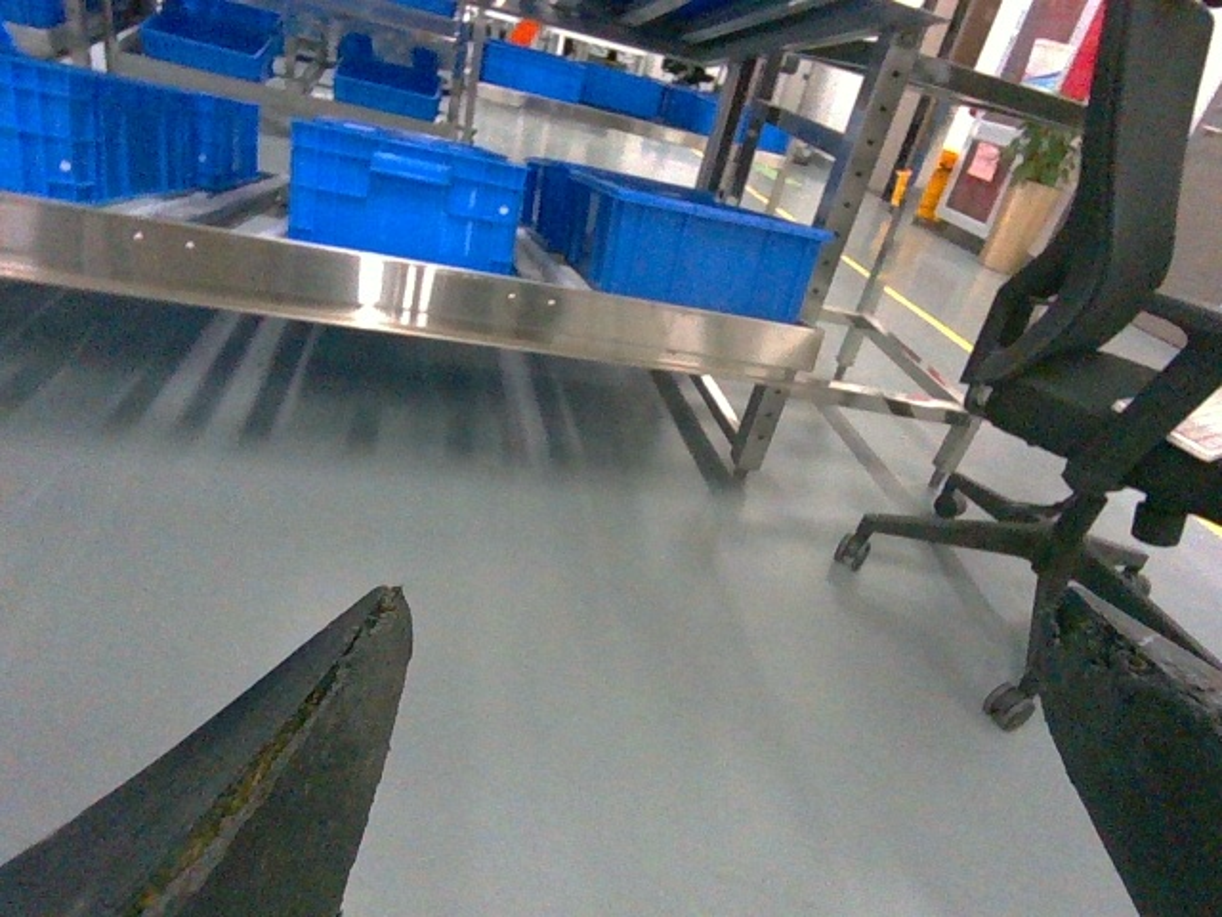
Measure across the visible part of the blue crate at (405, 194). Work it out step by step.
True size ≈ 29.5 cm
Edge pixels: (292, 175), (518, 214)
Size in the image = √((518 - 292)² + (214 - 175)²) = 229 px
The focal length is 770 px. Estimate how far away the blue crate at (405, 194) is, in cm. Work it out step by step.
Distance from the camera = focal length × true size / size in the image = 770 × 29.5 / 229 = 99.2 cm
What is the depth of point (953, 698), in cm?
111.4
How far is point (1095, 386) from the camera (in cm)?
112.2
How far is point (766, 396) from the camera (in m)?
1.449
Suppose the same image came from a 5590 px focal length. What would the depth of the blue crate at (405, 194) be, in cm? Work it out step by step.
Distance from the camera = focal length × true size / size in the image = 5590 × 29.5 / 229 = 720.1 cm
